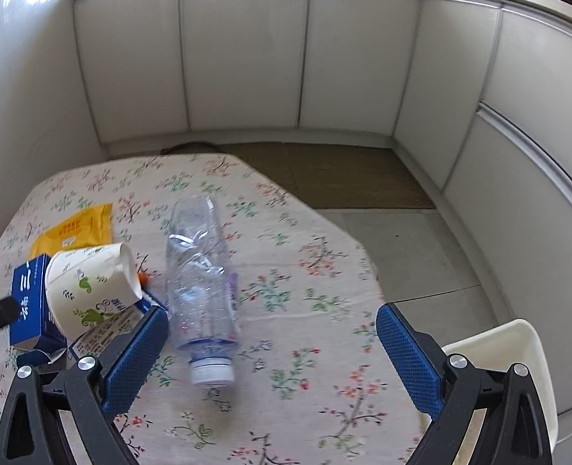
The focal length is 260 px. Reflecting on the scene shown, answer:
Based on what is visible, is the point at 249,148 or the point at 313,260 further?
the point at 249,148

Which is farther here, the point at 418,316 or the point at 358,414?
the point at 418,316

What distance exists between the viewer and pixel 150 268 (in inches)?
9.58

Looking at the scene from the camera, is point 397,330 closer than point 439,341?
Yes

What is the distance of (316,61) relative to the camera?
724 millimetres

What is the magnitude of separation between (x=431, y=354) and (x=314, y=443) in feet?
0.487

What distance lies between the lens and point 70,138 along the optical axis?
0.604m

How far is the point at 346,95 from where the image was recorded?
827 mm

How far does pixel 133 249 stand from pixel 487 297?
809 millimetres

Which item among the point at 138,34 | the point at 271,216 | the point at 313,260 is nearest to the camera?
the point at 313,260

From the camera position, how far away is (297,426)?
6.29 inches

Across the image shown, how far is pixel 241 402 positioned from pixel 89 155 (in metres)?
0.996

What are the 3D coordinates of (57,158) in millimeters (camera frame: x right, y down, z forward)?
(-709, -239, 550)

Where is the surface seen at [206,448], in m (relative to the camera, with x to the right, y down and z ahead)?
(-0.058, 0.164, 0.139)

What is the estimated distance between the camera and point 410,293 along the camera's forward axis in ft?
1.824

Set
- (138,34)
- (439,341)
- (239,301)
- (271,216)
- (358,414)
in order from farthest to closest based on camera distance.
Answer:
(138,34) → (439,341) → (271,216) → (239,301) → (358,414)

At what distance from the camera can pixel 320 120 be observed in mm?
898

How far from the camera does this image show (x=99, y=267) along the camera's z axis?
164 millimetres

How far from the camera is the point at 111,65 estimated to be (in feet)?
1.952

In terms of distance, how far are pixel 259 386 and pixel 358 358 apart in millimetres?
89

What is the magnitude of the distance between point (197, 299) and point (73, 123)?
889mm

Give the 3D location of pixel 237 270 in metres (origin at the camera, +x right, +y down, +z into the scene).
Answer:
(-0.048, 0.038, 0.254)

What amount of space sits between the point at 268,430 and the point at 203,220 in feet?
0.632
